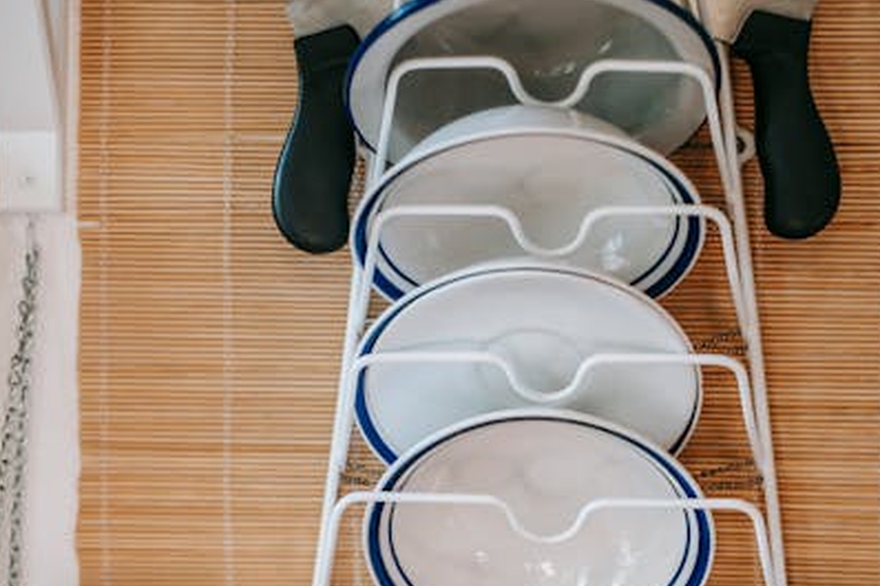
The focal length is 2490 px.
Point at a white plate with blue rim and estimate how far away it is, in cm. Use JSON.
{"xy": [536, 38], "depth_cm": 123.1}
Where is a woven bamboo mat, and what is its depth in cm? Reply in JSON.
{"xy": [830, 304], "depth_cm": 129.7}
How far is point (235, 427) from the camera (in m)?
1.308
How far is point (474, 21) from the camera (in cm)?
121.9
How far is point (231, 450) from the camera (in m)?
1.309
